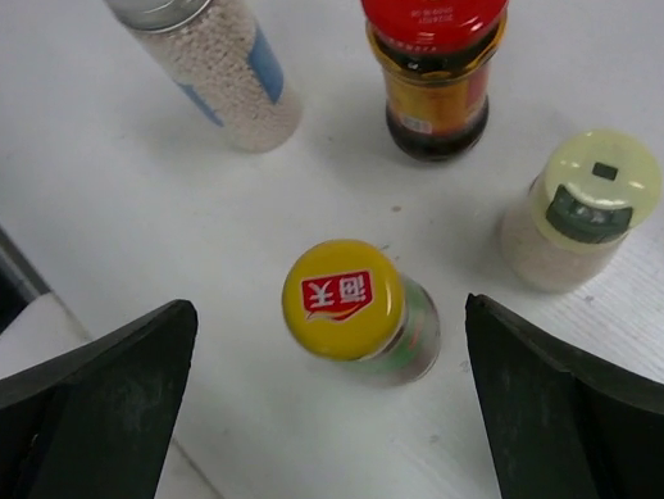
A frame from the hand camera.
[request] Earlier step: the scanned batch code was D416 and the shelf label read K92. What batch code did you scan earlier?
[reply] The batch code scanned earlier was D416.
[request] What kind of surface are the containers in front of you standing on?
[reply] A plain white surface
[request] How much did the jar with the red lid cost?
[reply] Can't tell from the photo
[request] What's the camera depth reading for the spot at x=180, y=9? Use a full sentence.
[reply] The distance from the camera to the spot at x=180, y=9 is 228 millimetres.
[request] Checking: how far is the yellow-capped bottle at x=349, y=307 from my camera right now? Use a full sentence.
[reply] Seen from the camera, the yellow-capped bottle at x=349, y=307 lies at a depth of 129 millimetres.
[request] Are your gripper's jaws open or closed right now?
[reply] Open
